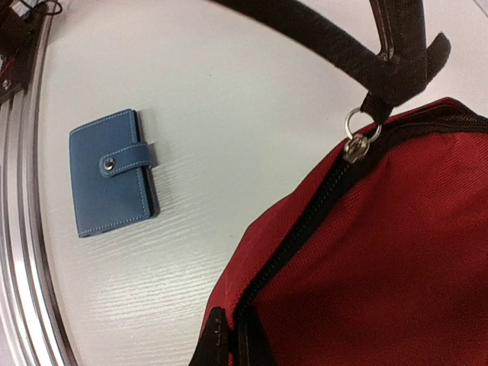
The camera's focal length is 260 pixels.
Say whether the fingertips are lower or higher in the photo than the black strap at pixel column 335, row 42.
Lower.
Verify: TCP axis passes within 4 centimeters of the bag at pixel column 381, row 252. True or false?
False.
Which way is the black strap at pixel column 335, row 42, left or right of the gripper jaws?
right
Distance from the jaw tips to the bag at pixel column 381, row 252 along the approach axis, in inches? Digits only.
1.8
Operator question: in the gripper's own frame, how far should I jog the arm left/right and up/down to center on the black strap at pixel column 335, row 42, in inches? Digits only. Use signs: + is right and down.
[0.9, -3.7]
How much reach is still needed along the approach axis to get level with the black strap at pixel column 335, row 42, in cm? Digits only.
0.7
